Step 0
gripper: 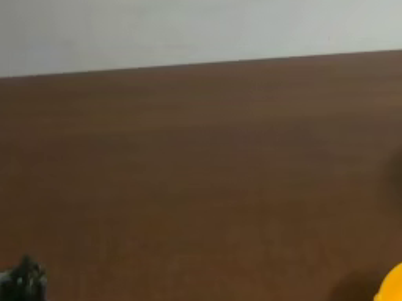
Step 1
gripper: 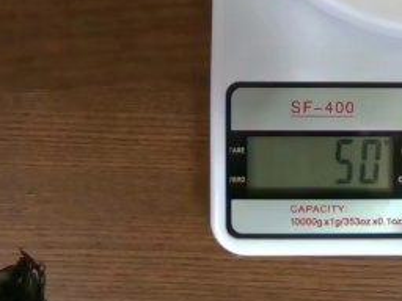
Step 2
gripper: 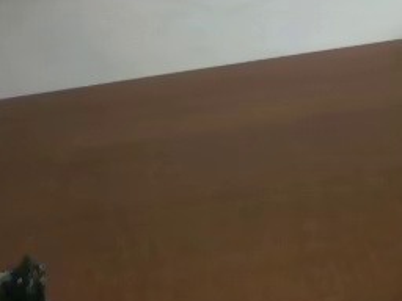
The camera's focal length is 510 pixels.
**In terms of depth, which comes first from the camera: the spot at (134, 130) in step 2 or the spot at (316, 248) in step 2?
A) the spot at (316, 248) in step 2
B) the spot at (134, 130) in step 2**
A

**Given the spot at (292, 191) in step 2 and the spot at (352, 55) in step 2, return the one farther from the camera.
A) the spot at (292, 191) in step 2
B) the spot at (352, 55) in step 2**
B

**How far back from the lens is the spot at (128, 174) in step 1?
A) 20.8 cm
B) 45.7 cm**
A

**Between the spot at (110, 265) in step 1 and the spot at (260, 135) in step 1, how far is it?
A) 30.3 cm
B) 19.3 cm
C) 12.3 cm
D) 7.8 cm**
D

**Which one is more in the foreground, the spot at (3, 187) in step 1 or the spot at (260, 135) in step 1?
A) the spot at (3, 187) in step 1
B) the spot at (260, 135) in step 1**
B

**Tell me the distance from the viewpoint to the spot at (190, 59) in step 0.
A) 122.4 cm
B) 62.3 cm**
B

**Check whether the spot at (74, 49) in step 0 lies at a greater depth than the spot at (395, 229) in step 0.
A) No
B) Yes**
B

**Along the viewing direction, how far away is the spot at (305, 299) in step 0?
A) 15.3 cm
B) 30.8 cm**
B

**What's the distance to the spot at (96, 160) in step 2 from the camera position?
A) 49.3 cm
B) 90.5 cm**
A

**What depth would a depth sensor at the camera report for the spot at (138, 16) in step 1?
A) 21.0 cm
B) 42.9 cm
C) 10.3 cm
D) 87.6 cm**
A

